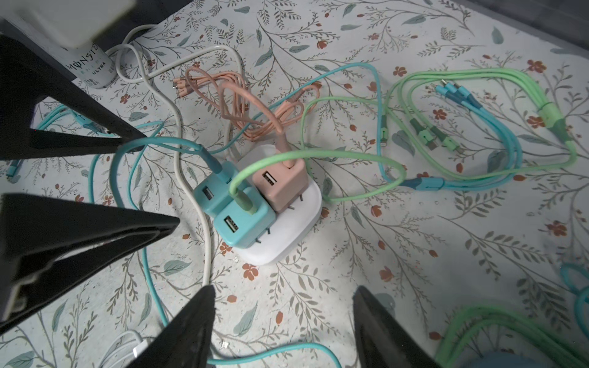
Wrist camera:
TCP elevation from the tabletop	11.4 centimetres
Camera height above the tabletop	21.9 centimetres
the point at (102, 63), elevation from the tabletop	2.9 centimetres
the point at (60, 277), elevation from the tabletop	12.7 centimetres
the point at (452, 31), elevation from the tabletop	0.0 centimetres
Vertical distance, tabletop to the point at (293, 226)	3.0 centimetres
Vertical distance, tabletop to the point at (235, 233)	7.6 centimetres
